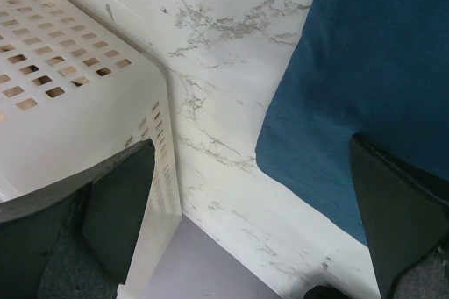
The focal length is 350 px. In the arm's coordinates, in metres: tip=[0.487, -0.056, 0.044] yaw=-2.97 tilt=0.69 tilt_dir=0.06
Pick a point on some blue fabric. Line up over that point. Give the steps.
Blue fabric: at (410, 58)
Where the gripper would land: (288, 108)
Error right in the image ≈ 0.042 m
Error up in the image ≈ 0.052 m
Image right, in the arm's axes = (cos(yaw), sin(yaw)) = (cos(-2.97), sin(-2.97)) = (-0.985, -0.171)
Image up, in the arm's axes = (-sin(yaw), cos(yaw)) = (0.171, -0.985)
Move = error right × image right + error up × image up = 0.042 × (-0.985, -0.171) + 0.052 × (0.171, -0.985) = (-0.032, -0.058) m
New position = tip + move = (0.487, -0.056) + (-0.032, -0.058) = (0.455, -0.114) m
Length of the move = √((-0.032)² + (-0.058)²) = 0.066 m
Already lined up (within 0.02 m)? 0.066 ≥ 0.02, so no
